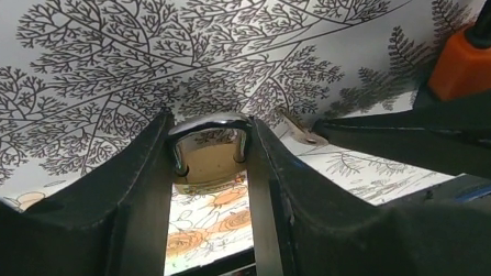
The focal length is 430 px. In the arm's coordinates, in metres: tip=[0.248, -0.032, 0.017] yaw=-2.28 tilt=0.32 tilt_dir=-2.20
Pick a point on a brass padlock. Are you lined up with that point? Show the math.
Brass padlock: at (210, 163)
Where the gripper would land: (210, 126)
Error right in the image ≈ -0.001 m
Error up in the image ≈ -0.017 m
Image right, in the arm's axes = (cos(yaw), sin(yaw)) = (cos(-2.28), sin(-2.28)) = (-0.651, -0.759)
Image up, in the arm's axes = (-sin(yaw), cos(yaw)) = (0.759, -0.651)
Move = error right × image right + error up × image up = -0.001 × (-0.651, -0.759) + (-0.017) × (0.759, -0.651) = (-0.012, 0.012) m
Target = tip + move = (0.248, -0.032) + (-0.012, 0.012) = (0.236, -0.020) m
Length of the move = √((-0.012)² + 0.012²) = 0.017 m
Lined up (within 0.02 m)? 0.017 < 0.02, so yes
